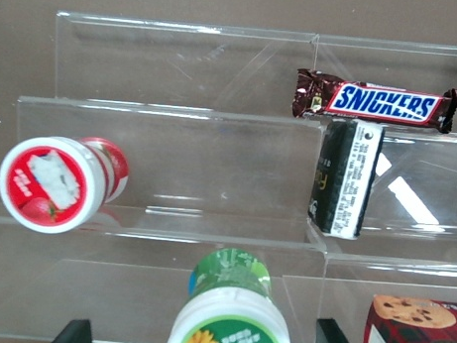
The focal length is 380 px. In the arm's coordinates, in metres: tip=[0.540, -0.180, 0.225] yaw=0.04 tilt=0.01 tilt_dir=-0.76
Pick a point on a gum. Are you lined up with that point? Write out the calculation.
Gum: at (227, 342)
Where the gripper would land: (206, 317)
Error right in the image ≈ 0.009 m
Error up in the image ≈ -0.010 m
Image right, in the arm's axes = (cos(yaw), sin(yaw)) = (cos(0.04), sin(0.04)) = (0.999, 0.040)
Image up, in the arm's axes = (-sin(yaw), cos(yaw)) = (-0.040, 0.999)
Move = error right × image right + error up × image up = 0.009 × (0.999, 0.040) + (-0.010) × (-0.040, 0.999) = (0.009, -0.010) m
Target = tip + move = (0.540, -0.180) + (0.009, -0.010) = (0.549, -0.190) m
Distance to move = √(0.009² + (-0.010)²) = 0.013 m
Lined up (within 0.02 m)? 0.013 < 0.02, so yes
